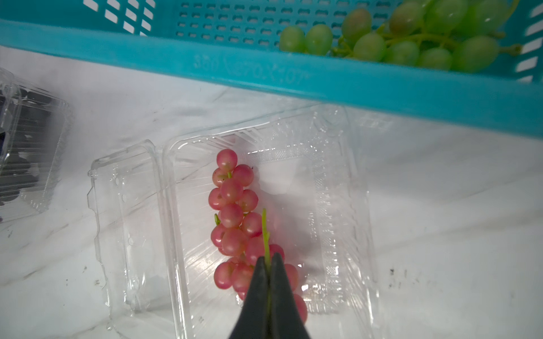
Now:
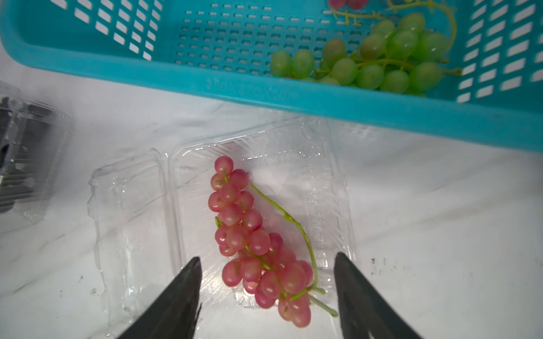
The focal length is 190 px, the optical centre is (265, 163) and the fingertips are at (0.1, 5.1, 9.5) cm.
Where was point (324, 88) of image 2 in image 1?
[342, 64]
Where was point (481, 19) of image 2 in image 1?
out of view
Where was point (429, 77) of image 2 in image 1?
[481, 55]
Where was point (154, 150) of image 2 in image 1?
[148, 142]
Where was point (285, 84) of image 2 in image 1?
[294, 60]
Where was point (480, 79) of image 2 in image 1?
out of view
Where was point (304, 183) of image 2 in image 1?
[315, 181]
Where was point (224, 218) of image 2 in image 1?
[223, 219]
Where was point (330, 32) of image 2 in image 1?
[352, 3]
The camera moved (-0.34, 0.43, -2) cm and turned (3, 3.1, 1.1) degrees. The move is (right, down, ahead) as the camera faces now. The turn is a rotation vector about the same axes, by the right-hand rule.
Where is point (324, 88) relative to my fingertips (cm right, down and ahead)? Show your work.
Same point in image 1: (342, 64)
Lens distortion: small
With the camera's turn undone = (342, 64) rotated by (-3, -3.1, -1.1) degrees = (327, 77)
Disparity in y = 77 − 88 = -11 px
Pixels from centre = 77 − 163 = -86 px
Depth = (focal length × move down − pixels from centre × move ahead) ÷ disparity = (190 × 0.43 − (-86) × (-2)) ÷ (-11) = (81.7 − 172) ÷ (-11) = -90.3 ÷ (-11) = 8.2 cm
Right of the camera ≈ 2.6 cm
Down from the camera ≈ -3.0 cm
From the fingertips = (right, down, depth) − fingertips = (2.6, -3.0, 8.2) − (0.1, 5.1, 9.5) = (2.5, -8.1, -1.3) cm
Is that point where the fingertips would close? no
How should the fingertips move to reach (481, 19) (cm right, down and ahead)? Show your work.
Same point in image 1: out of view, so can't triangulate
Estimated depth ≈ 14.9 cm
Right of the camera ≈ 17.0 cm
Down from the camera ≈ -10.5 cm
From the fingertips = (right, down, depth) − fingertips = (17.0, -10.5, 14.9) − (0.1, 5.1, 9.5) = (16.9, -15.6, 5.4) cm
Is that point where the fingertips would close? no
